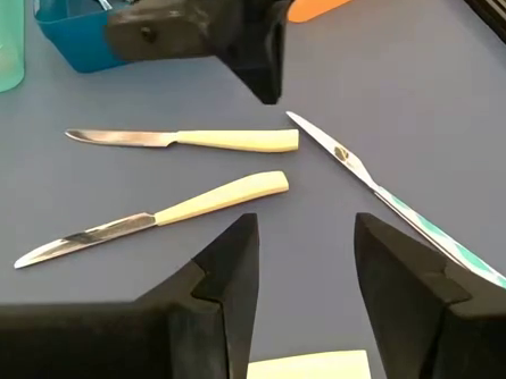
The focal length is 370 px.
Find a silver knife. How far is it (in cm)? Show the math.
Pixel: (264, 184)
Edges: (29, 252), (284, 178)
Apparent size = √((284 - 29)² + (252 - 178)²) = 266 px
Physical size ≈ 20.5 cm
Depth = focal length × physical size / apparent size = 370 × 20.5 / 266 = 28.5 cm
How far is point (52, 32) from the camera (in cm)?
33.6
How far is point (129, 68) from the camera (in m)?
0.392
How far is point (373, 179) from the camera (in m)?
0.316
